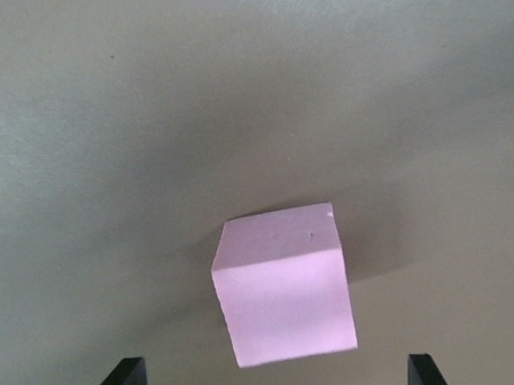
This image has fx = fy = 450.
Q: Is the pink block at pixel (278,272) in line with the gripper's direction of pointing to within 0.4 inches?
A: no
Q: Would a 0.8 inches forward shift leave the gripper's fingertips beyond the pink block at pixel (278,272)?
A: no
